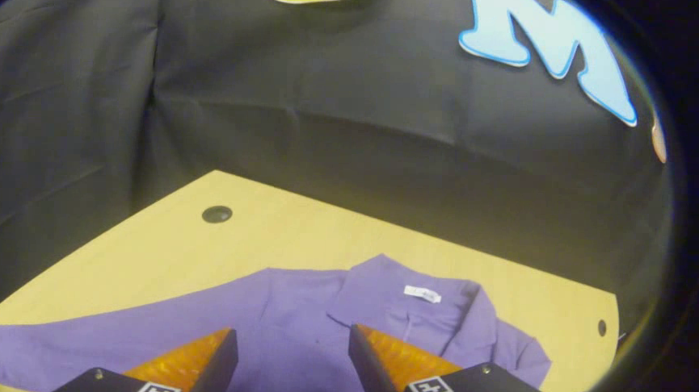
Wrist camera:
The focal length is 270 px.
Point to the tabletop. (x=157, y=256)
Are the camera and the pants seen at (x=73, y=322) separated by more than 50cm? I can't tell, because I don't see any pants.
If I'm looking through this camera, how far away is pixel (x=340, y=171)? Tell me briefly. Roughly 48.3cm.
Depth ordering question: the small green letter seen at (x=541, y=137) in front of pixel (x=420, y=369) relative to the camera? I don't see a small green letter.
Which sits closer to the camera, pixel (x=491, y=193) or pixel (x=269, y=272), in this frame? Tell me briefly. Looks like pixel (x=269, y=272).
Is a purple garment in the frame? Yes
